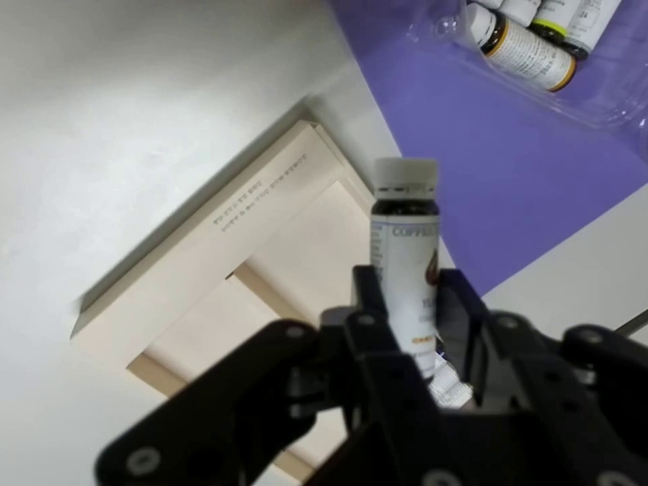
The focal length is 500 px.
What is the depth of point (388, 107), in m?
0.305
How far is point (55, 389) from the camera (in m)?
0.314
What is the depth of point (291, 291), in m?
0.334
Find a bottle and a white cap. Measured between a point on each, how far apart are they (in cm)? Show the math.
Bottle: at (403, 248), depth ≈ 15.9 cm
White cap: at (406, 176), depth ≈ 16.2 cm
Difference across the image ≈ 2.4 cm
Depth difference = 16.2 − 15.9 = 0.3 cm
Distance = √(difference across the image² + depth difference²) = √(2.4² + 0.3²) = 2.4 cm
